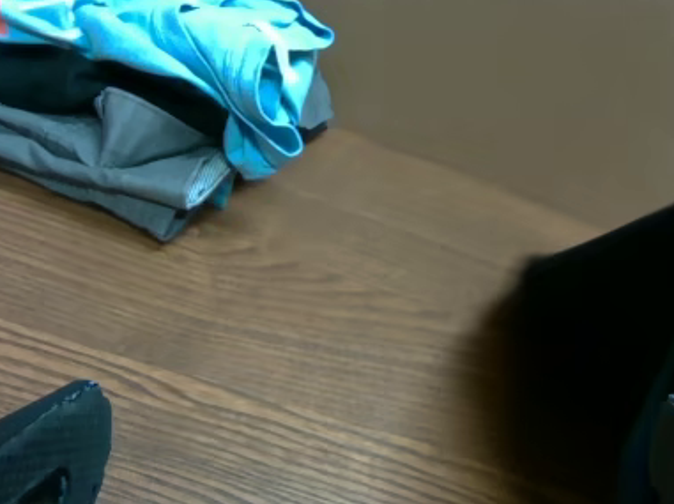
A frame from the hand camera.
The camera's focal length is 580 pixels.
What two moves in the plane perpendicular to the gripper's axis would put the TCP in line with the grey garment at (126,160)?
left 155 mm, down 51 mm
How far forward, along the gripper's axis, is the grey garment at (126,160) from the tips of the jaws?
250 mm
